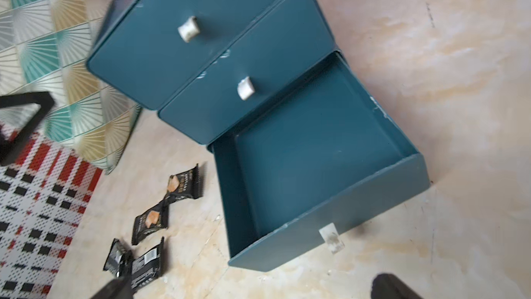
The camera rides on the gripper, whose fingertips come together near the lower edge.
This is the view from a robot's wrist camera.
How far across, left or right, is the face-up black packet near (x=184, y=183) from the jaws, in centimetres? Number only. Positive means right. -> -10.7
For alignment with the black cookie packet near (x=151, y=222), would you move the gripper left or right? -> left
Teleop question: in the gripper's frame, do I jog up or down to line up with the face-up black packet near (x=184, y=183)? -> down
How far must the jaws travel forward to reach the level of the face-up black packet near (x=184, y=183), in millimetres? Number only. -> 287
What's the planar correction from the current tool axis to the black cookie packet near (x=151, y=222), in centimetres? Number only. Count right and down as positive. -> [-16.5, 20.3]
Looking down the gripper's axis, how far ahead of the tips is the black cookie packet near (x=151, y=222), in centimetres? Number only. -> 27.1
